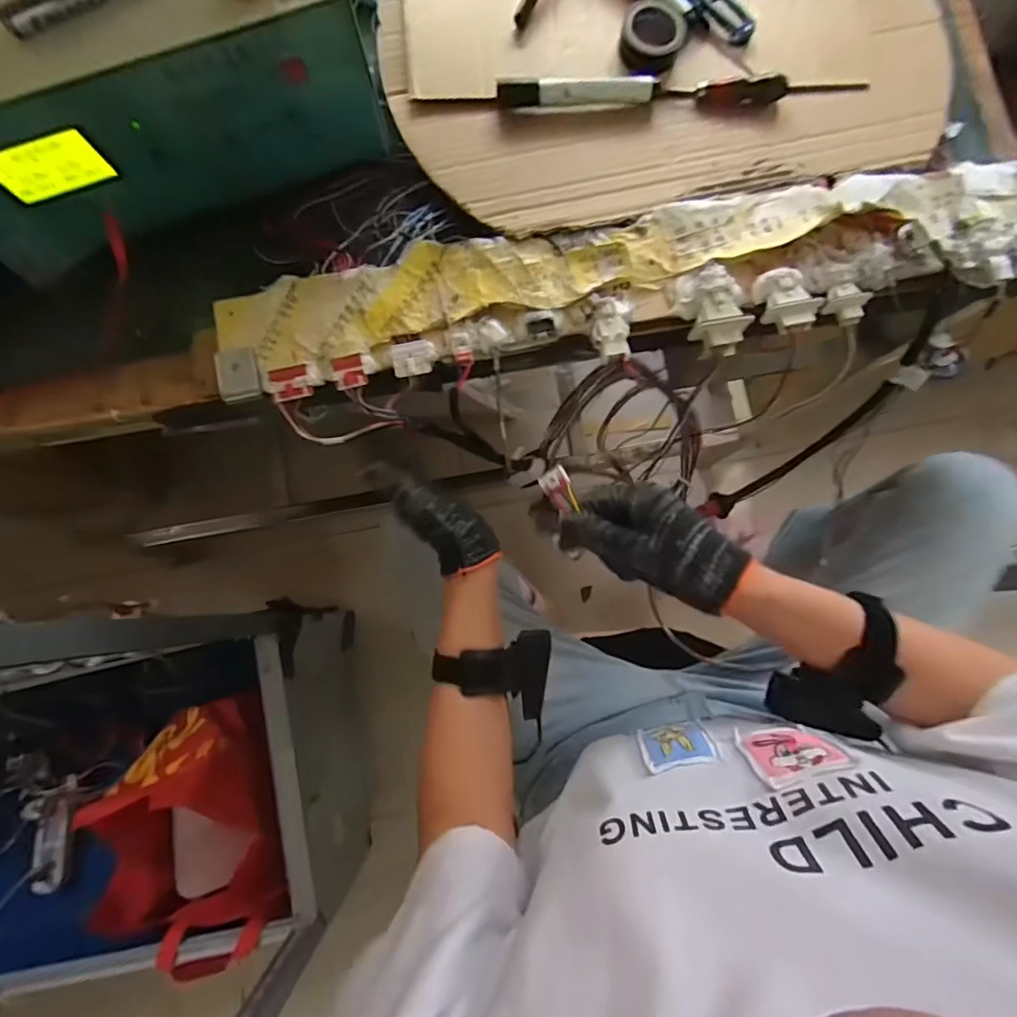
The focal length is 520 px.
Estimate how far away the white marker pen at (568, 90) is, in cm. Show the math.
Edges: (496, 96), (656, 90)
Actual span across the view ≈ 13.1 cm
Apparent span = √((656 − 496)² + (96 − 90)²) = 160 px
Distance = focal length × actual span ÷ apparent span = 520 × 13.1 ÷ 160 = 42.6 cm
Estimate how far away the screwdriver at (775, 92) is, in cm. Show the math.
Edges: (659, 100), (869, 83)
Actual span across the view ≈ 17.3 cm
Apparent span = √((869 − 659)² + (100 − 83)²) = 211 px
Distance = focal length × actual span ÷ apparent span = 520 × 17.3 ÷ 211 = 42.6 cm
